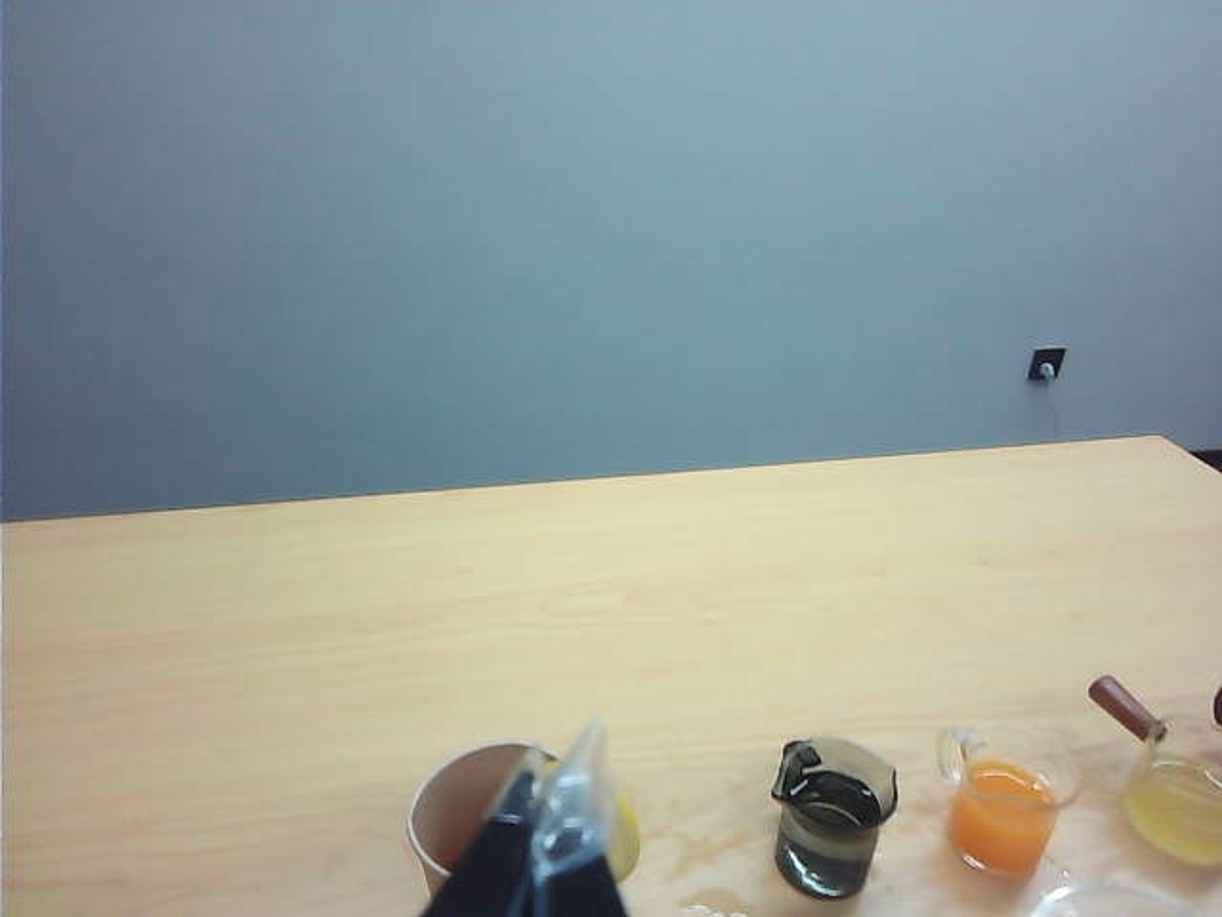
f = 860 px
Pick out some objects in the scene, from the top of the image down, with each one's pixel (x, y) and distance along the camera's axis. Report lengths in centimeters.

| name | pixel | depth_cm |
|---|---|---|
| brown wooden handle | [1106, 692] | 53.8 |
| glass cup with orange liquid | [1012, 784] | 47.5 |
| glass cup with yellow liquid | [1173, 797] | 48.8 |
| dark glass pitcher | [835, 797] | 44.0 |
| white cup | [449, 809] | 40.3 |

